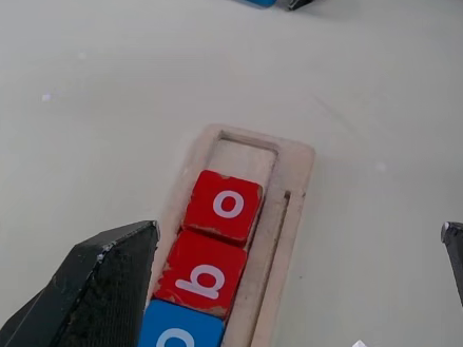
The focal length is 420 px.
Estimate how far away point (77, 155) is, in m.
0.206
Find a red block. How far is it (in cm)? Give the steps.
Position in the image: (204, 268)
Edges: (165, 262), (236, 285)
Size in the image = √((236 - 165)² + (285 - 262)²) = 75 px
Physical size ≈ 3.1 cm
Distance = focal length · physical size / size in the image = 420 · 3.1 / 75 = 17.4 cm
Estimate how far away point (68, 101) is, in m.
0.224
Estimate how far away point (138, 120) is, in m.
0.221
